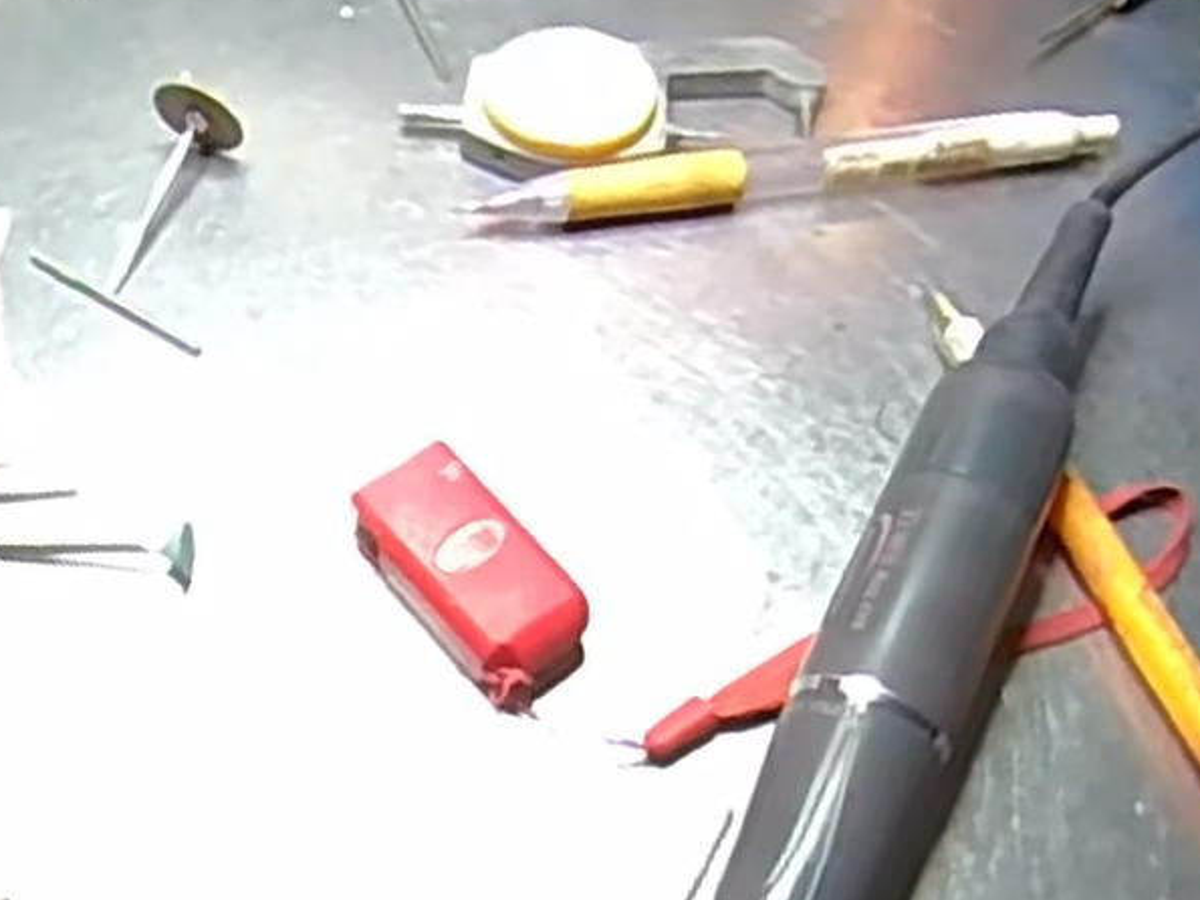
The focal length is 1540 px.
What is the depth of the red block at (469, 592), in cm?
27.2
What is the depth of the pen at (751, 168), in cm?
32.9
